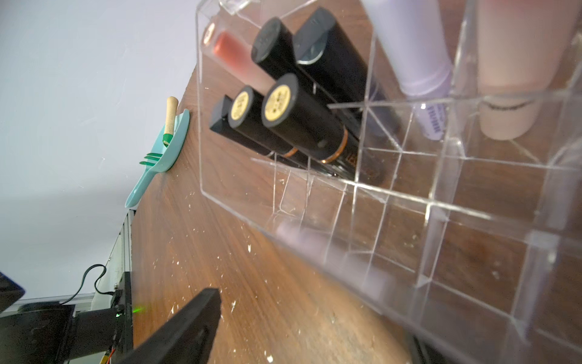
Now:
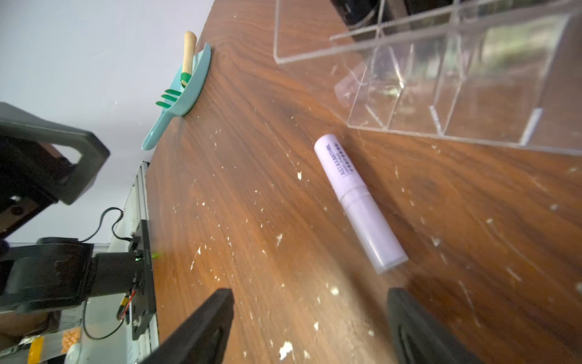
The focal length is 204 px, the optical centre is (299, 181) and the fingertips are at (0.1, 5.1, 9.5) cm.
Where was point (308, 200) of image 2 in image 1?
[254, 272]
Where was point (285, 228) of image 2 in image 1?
[237, 296]
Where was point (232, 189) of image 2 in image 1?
[200, 252]
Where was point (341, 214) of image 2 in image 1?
[276, 287]
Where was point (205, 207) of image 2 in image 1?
[179, 266]
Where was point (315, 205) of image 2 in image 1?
[259, 277]
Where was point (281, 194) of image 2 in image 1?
[236, 263]
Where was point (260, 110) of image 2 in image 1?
[224, 181]
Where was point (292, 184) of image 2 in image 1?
[244, 255]
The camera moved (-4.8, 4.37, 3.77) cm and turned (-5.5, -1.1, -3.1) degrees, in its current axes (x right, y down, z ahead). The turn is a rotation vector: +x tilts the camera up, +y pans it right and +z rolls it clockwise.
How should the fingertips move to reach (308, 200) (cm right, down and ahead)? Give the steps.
In image 1: (254, 272)
Lens distortion: small
Without the rotation = (254, 272) rotated by (5.5, 1.1, 3.1) degrees = (256, 247)
Disparity in x = 256 - 308 = -52 px
Pixels from centre = 256 - 299 = -43 px
Depth = (focal length * move right - pixels from centre * move ahead) / disparity = (204 * (-4.8) - (-43) * 3.77) / (-52) = (-979.2 - (-162.11)) / (-52) = -817.09 / (-52) = 15.7 cm
Right of the camera ~ 0.7 cm
Down from the camera ~ 1.3 cm
From the fingertips = (right, down, depth) - fingertips = (0.7, 1.3, 15.7) - (0.1, 5.1, 9.5) = (0.6, -3.8, 6.2) cm
Would the fingertips close on that exact spot? no
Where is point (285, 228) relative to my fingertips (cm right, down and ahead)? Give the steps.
In image 1: (237, 296)
Lens distortion: small
Without the rotation = (237, 296) rotated by (5.5, 1.1, 3.1) degrees = (239, 268)
Disparity in x = 239 - 285 = -46 px
Pixels from centre = 239 - 299 = -60 px
Depth = (focal length * move right - pixels from centre * move ahead) / disparity = (204 * (-4.8) - (-60) * 3.77) / (-46) = (-979.2 - (-226.2)) / (-46) = -753 / (-46) = 16.4 cm
Right of the camera ~ -1.2 cm
Down from the camera ~ 3.5 cm
From the fingertips = (right, down, depth) - fingertips = (-1.2, 3.5, 16.4) - (0.1, 5.1, 9.5) = (-1.3, -1.6, 6.9) cm
Would the fingertips close on that exact spot? no
